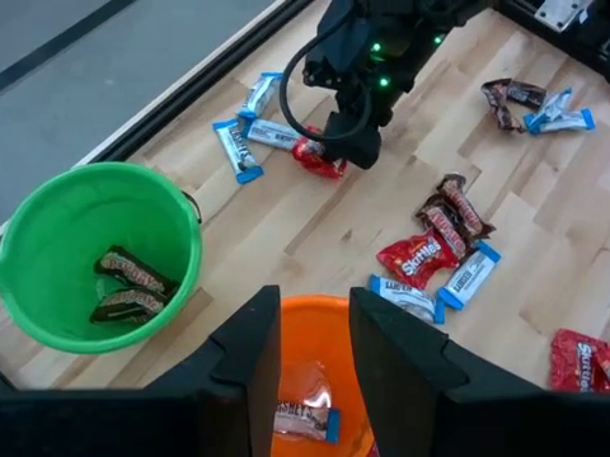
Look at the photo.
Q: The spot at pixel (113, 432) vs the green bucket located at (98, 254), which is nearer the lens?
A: spot at pixel (113, 432)
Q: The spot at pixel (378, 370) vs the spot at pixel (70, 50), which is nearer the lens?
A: spot at pixel (378, 370)
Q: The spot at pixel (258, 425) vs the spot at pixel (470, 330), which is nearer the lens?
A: spot at pixel (258, 425)
